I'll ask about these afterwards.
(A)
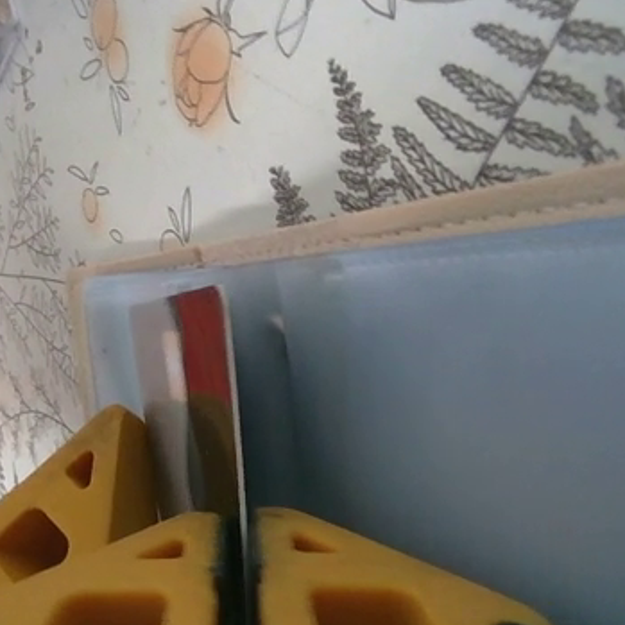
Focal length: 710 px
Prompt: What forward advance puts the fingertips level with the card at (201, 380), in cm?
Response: 1.5 centimeters

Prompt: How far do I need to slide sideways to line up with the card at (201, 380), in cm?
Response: left by 0.5 centimeters

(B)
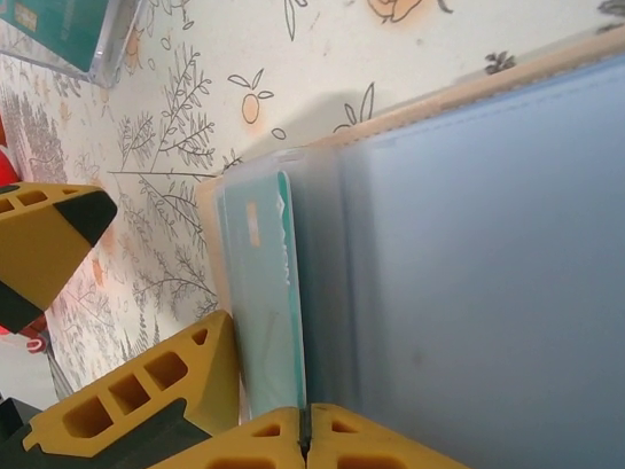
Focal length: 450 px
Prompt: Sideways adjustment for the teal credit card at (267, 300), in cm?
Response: left by 0.9 centimeters

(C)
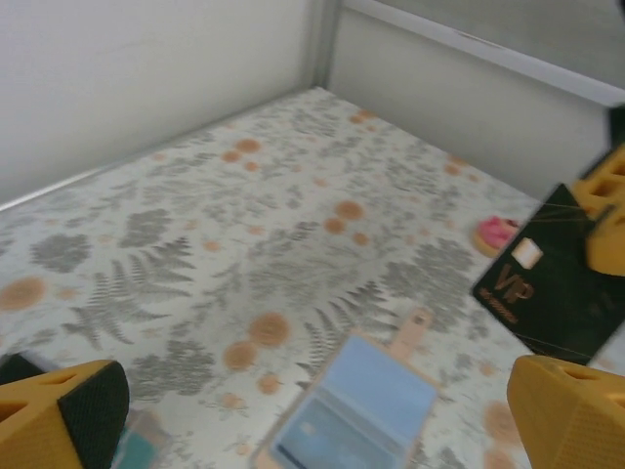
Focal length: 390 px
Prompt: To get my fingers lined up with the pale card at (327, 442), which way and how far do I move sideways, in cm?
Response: right by 1.2 centimeters

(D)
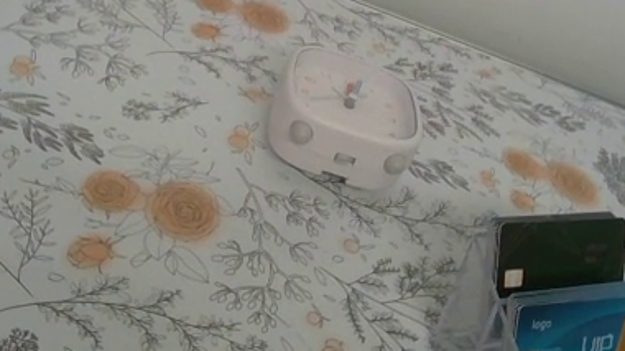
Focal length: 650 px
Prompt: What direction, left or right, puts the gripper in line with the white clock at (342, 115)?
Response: right

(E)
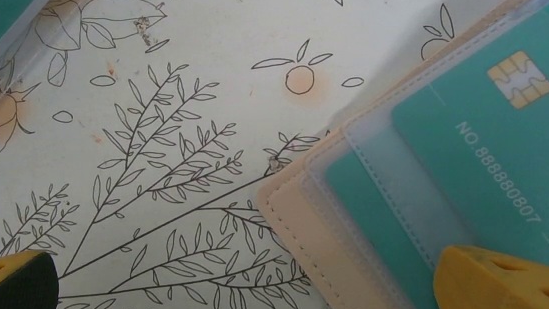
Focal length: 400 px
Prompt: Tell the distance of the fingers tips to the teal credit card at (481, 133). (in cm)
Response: 6.5 centimeters

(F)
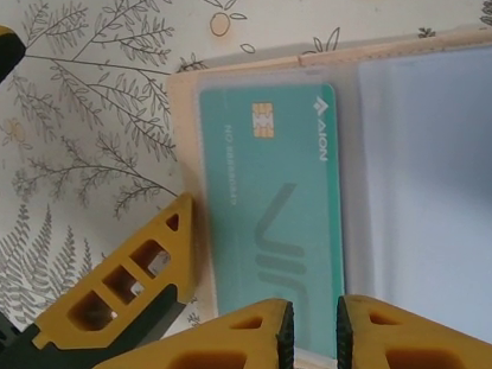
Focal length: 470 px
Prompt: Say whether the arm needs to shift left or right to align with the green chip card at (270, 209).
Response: left

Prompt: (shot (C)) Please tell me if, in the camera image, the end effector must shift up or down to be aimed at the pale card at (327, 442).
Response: down

